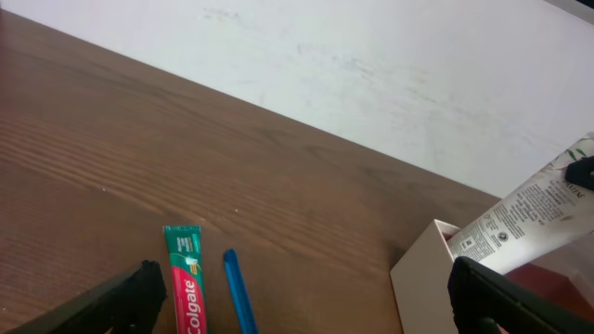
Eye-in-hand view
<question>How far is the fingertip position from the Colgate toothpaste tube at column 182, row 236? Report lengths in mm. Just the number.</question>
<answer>220</answer>
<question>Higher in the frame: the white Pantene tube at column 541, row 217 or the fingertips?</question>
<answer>The white Pantene tube at column 541, row 217</answer>
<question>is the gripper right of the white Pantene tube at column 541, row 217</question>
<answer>Nope</answer>
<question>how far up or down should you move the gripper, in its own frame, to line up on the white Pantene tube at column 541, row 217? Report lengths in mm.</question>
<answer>69 down</answer>
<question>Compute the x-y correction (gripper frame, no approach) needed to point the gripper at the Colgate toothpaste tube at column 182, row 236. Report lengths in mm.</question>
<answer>110 to the left; 110 down</answer>
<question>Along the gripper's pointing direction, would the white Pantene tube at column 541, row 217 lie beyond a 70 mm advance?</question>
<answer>Yep</answer>
